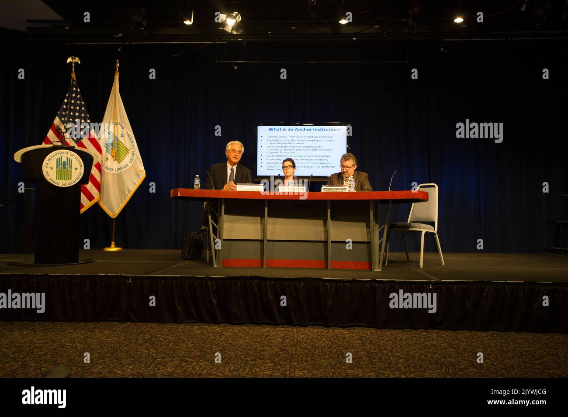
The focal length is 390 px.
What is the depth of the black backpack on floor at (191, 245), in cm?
441.4
